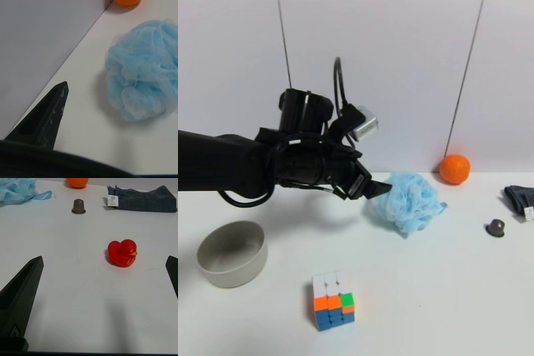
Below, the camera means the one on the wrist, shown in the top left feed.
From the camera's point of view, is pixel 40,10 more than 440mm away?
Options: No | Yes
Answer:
No
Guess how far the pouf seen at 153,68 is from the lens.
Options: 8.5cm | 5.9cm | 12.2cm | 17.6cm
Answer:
17.6cm
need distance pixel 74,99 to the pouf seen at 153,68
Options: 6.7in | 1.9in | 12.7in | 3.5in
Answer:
6.7in
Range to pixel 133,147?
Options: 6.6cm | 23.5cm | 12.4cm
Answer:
23.5cm
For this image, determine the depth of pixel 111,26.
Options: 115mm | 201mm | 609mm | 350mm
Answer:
350mm
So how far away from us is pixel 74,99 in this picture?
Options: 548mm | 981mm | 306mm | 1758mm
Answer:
306mm
